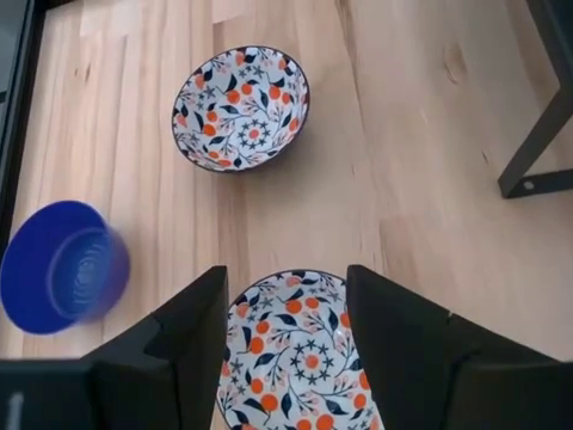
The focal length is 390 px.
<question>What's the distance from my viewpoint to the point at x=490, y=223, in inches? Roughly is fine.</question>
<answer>I'd estimate 12 inches.</answer>
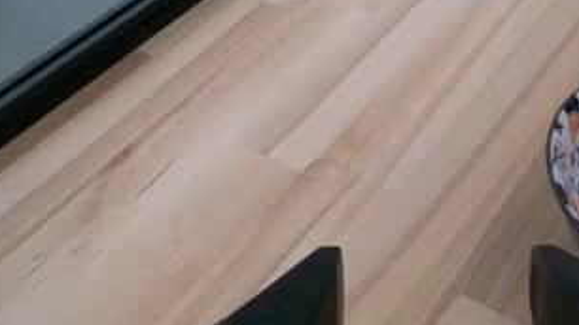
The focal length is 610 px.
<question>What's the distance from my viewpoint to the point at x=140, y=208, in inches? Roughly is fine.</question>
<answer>I'd estimate 12 inches.</answer>
